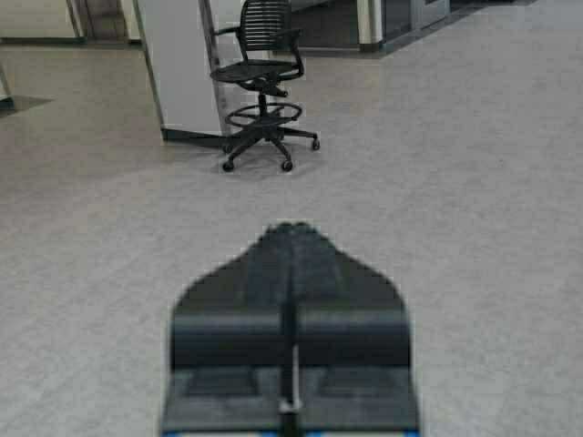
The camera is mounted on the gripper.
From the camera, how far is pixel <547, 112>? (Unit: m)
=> 3.542
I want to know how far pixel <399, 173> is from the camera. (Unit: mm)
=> 2942
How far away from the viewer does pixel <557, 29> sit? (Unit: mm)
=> 5599
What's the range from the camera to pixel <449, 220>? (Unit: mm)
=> 2448
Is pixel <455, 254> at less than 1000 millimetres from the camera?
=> no
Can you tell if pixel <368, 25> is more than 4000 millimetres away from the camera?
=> yes
